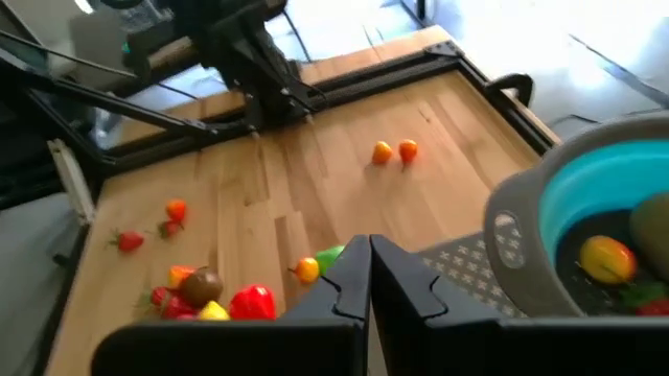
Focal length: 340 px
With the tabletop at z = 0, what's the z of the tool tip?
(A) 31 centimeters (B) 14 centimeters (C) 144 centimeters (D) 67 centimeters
(A) 31 centimeters
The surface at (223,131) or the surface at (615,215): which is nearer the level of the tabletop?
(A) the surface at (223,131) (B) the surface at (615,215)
(A) the surface at (223,131)
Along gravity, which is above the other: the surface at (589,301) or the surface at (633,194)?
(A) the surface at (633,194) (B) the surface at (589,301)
(A) the surface at (633,194)
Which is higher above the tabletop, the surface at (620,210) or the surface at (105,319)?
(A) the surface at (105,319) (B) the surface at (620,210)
(B) the surface at (620,210)
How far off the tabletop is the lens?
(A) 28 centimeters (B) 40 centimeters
(B) 40 centimeters
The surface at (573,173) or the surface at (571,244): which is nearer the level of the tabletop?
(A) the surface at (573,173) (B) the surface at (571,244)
(B) the surface at (571,244)
